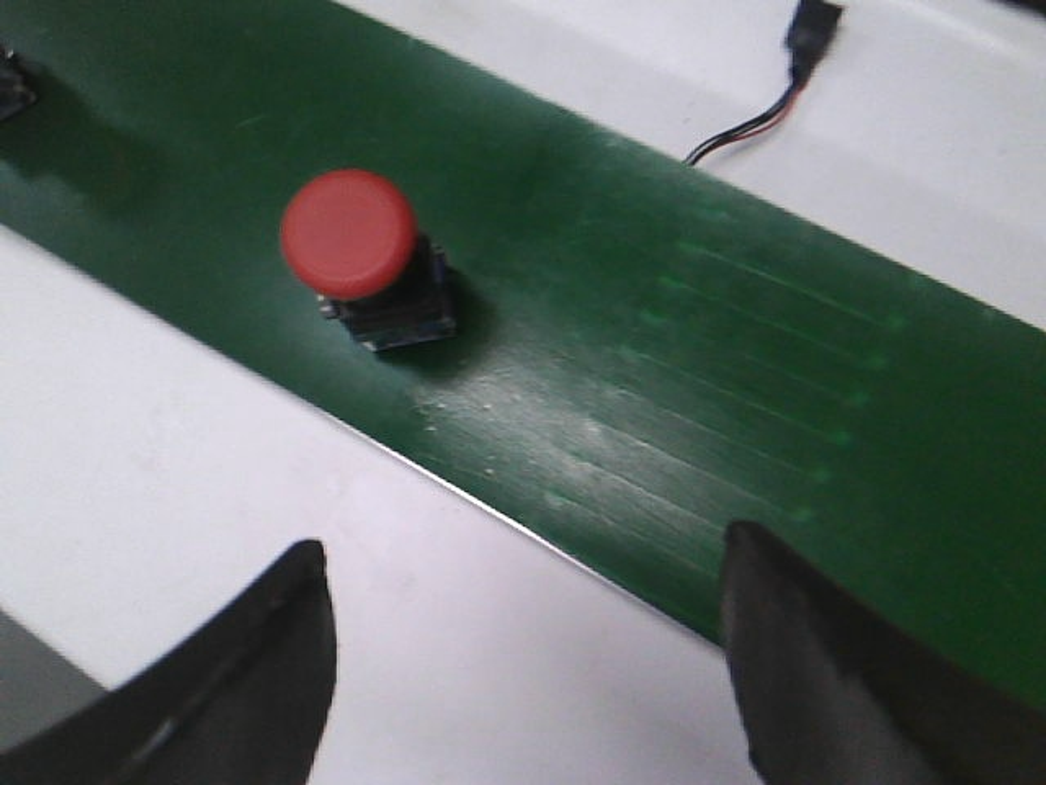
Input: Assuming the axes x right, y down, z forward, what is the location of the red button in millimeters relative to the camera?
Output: [-46, -40, 222]
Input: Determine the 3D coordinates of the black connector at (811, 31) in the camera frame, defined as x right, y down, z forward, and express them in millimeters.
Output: [131, -152, 363]
